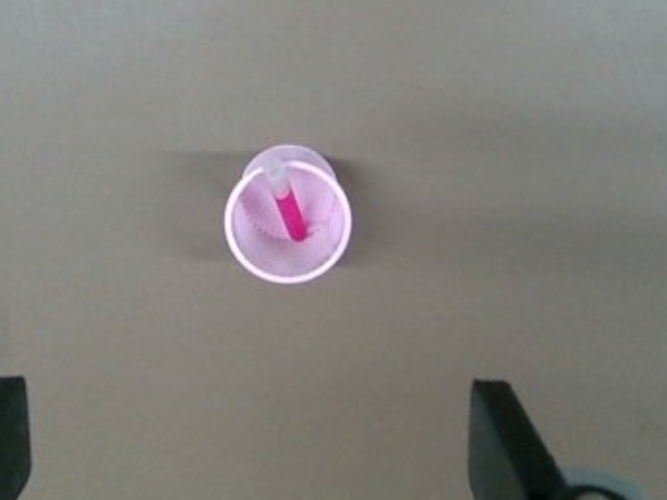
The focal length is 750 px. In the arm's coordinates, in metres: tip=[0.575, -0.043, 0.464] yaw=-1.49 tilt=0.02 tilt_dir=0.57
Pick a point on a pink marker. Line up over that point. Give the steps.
Pink marker: at (276, 169)
Going straight down, the gripper lands at: (288, 193)
Gap right in the picture ~ -0.008 m
Gap up in the picture ~ 0.019 m
Picture right, in the arm's axes = (cos(yaw), sin(yaw)) = (cos(-1.49), sin(-1.49)) = (0.081, -0.997)
Picture up, in the arm's axes = (-sin(yaw), cos(yaw)) = (0.997, 0.081)
Move = gap right * picture right + gap up * picture up = -0.008 * (0.081, -0.997) + 0.019 * (0.997, 0.081) = (0.018, 0.010) m
Target = tip + move = (0.575, -0.043) + (0.018, 0.010) = (0.593, -0.033) m
Distance to move = sqrt(0.018**2 + 0.010**2) = 0.021 m
Lined up to begin with (within 0.02 m)? 0.021 >= 0.02, so no
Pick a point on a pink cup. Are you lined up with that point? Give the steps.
Pink cup: at (258, 241)
Going straight down, the gripper lands at: (288, 193)
Gap right in the picture ~ -0.026 m
Gap up in the picture ~ -0.045 m
Picture right, in the arm's axes = (cos(yaw), sin(yaw)) = (cos(-1.49), sin(-1.49)) = (0.081, -0.997)
Picture up, in the arm's axes = (-sin(yaw), cos(yaw)) = (0.997, 0.081)
Move = gap right * picture right + gap up * picture up = -0.026 * (0.081, -0.997) + (-0.045) * (0.997, 0.081) = (-0.047, 0.022) m
Target = tip + move = (0.575, -0.043) + (-0.047, 0.022) = (0.528, -0.021) m
Distance to move = sqrt((-0.047)**2 + 0.022**2) = 0.052 m
Lined up (within 0.02 m)? 0.052 >= 0.02, so no
